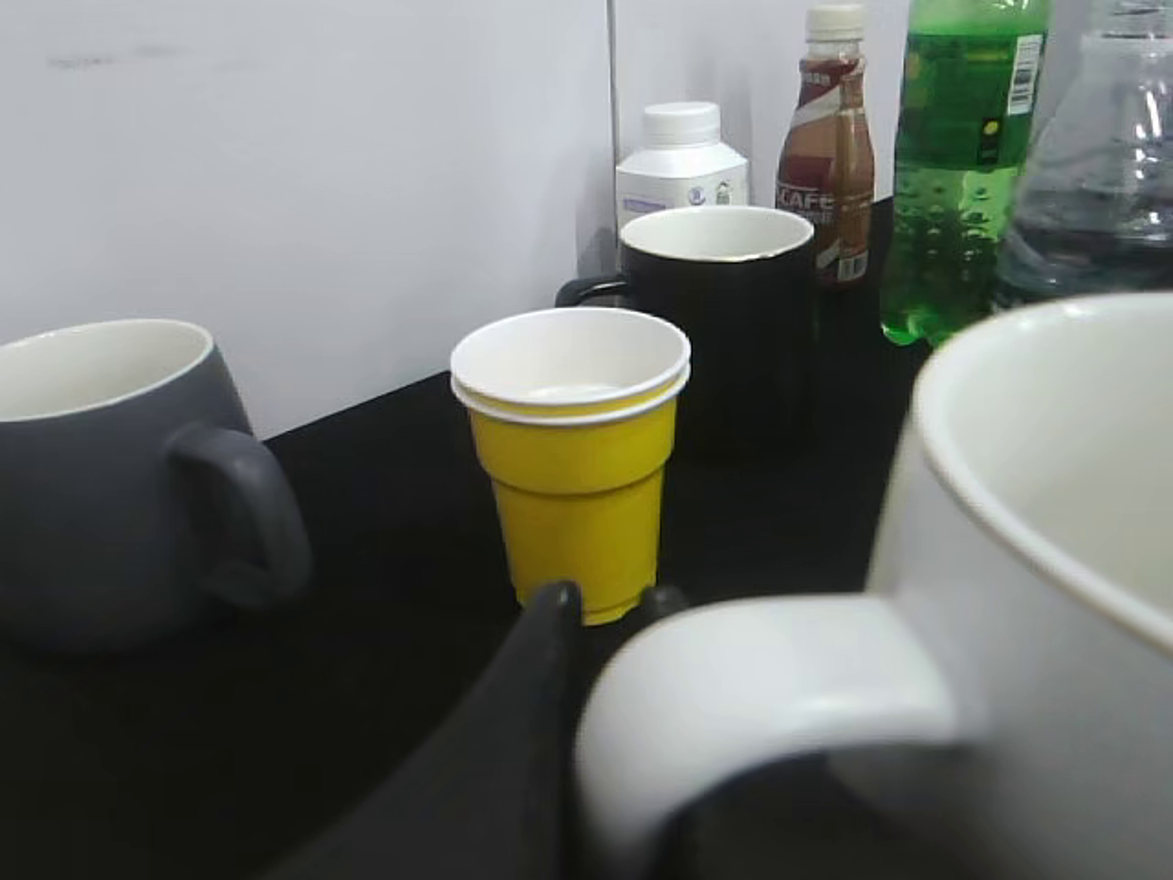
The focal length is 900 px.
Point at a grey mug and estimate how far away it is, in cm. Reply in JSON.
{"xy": [149, 512], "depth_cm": 26.5}
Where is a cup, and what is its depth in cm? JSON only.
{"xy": [552, 457], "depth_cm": 25.8}
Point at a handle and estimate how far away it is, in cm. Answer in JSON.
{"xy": [266, 582], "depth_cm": 27.4}
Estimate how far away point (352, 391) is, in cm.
44.0
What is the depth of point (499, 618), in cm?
28.9
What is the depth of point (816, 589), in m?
0.294
